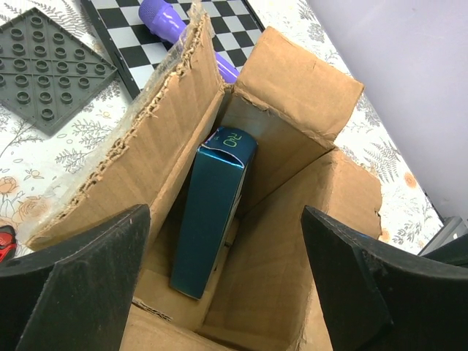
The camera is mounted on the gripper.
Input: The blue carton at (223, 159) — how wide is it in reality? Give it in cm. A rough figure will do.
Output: 4 centimeters.
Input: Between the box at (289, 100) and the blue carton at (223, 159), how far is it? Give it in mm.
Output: 68 millimeters.
